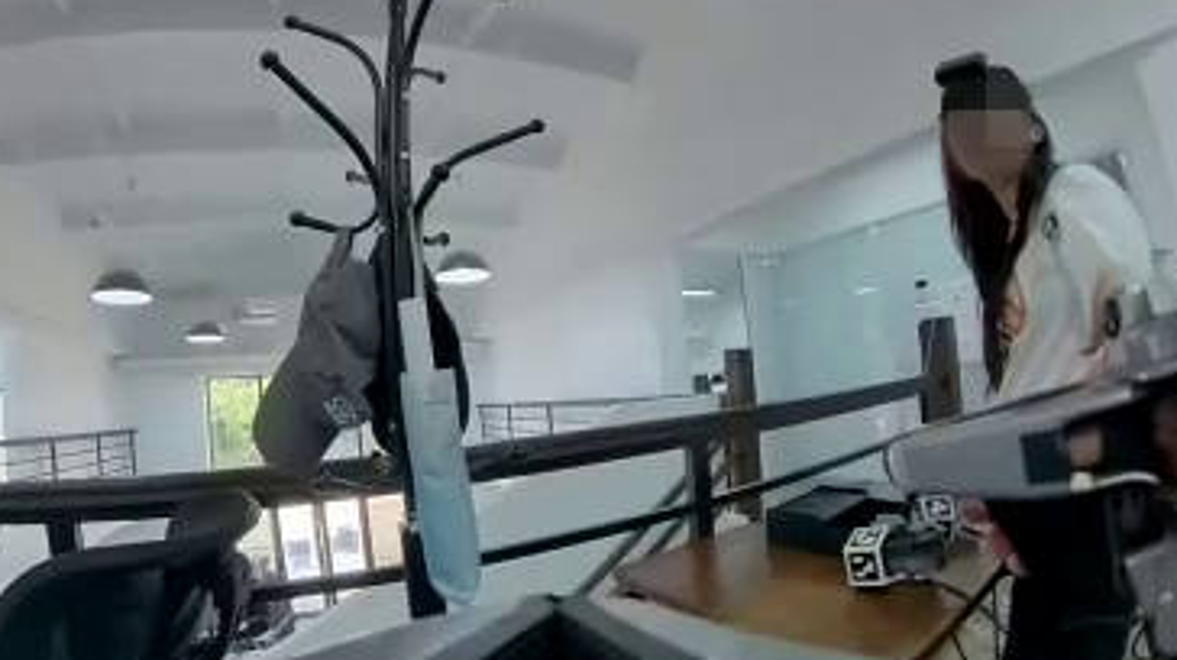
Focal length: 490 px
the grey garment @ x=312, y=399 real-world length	25.4 cm
